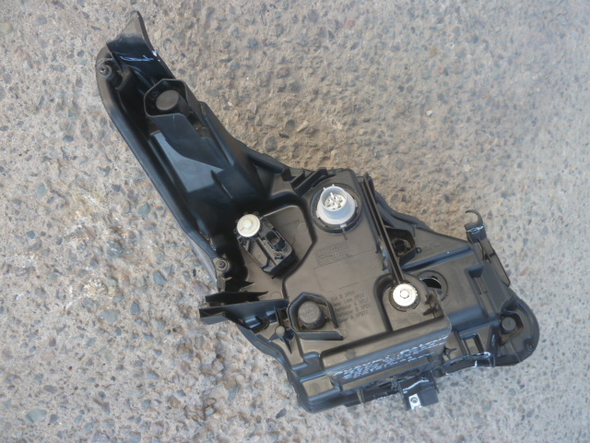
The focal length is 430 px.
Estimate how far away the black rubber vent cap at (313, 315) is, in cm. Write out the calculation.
Opposite edges: (310, 301), (310, 330)
Real span ≈ 3.9 cm
Span in pixels = 330 − 301 = 29 px
Distance from the camera = focal length × real span / span in pixels = 430 × 3.9 / 29 = 57.8 cm
